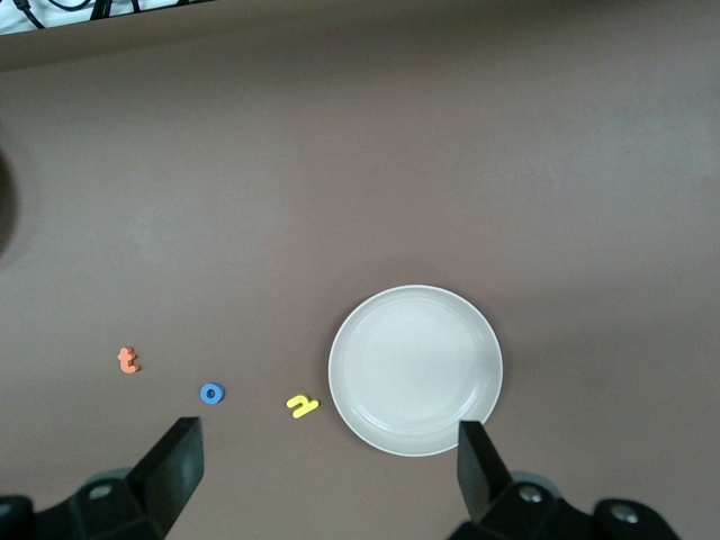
1. How far into the scene is the spot at pixel <41, 446>, counting from the camera?
Options: 28 cm | 53 cm
53 cm
2. Distance of the spot at pixel <351, 502> from the lens?
Options: 53 cm | 105 cm
53 cm
3. Please tell me the depth of the spot at pixel <444, 267> as seen from the camera.
Options: 51 cm | 82 cm | 32 cm
51 cm
4. How far from the camera would you say the spot at pixel <552, 358> is?
Options: 15 cm | 28 cm | 94 cm | 51 cm
51 cm
5. The spot at pixel <291, 241> is how far from the camera?
Options: 51 cm | 29 cm | 91 cm
51 cm
6. In this picture, how far from the camera is the spot at pixel <429, 431>?
Options: 26 cm | 51 cm
51 cm
